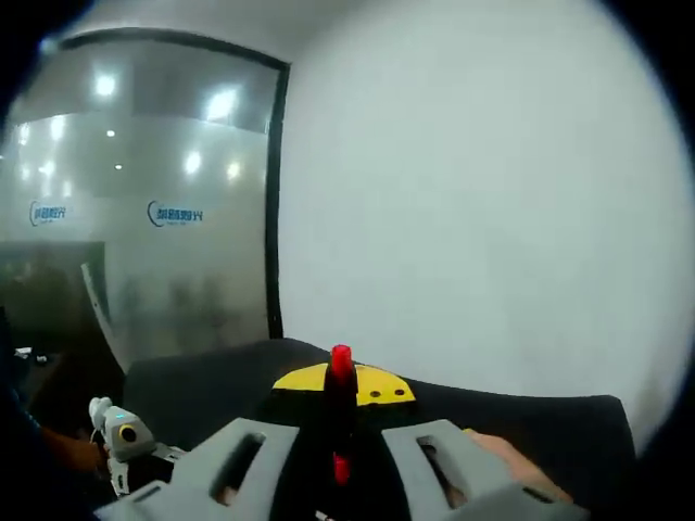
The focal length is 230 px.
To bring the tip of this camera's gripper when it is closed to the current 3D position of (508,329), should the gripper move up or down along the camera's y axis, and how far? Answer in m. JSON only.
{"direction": "down", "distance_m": 0.094}

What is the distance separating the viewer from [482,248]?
434mm

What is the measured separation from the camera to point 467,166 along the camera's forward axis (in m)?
0.445

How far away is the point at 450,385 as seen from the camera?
469mm

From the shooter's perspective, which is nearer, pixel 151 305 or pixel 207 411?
pixel 207 411

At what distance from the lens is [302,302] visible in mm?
882

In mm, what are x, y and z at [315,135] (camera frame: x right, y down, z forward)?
(-121, -509, 828)

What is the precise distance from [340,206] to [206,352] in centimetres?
74.8

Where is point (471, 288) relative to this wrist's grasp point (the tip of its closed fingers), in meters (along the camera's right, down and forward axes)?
(0.269, 0.007, 0.323)

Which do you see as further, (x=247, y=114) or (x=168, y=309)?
(x=247, y=114)

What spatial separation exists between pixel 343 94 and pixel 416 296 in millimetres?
768

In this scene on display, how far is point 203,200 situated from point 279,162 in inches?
16.51

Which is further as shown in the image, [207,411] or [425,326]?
[425,326]

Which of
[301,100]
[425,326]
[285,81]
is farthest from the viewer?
[285,81]

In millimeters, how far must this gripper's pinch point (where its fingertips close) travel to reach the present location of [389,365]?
545

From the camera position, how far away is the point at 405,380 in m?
0.543

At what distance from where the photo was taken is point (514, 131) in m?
0.349

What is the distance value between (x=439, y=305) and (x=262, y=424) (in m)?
0.521

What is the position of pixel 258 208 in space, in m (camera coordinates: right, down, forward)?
(-0.398, -0.237, 0.989)

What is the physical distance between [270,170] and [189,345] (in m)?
0.877

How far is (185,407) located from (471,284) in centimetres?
71.6

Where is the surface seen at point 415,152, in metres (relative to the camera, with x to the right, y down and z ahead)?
(0.185, -0.285, 0.538)

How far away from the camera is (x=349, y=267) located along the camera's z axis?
2.326 feet

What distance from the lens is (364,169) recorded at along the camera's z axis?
25.98 inches

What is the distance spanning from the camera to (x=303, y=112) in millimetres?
893

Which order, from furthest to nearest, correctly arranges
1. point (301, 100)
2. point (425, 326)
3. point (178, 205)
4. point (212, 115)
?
point (301, 100)
point (212, 115)
point (178, 205)
point (425, 326)

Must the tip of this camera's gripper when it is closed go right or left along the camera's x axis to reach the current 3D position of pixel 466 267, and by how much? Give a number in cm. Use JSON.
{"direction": "right", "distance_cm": 25.9}
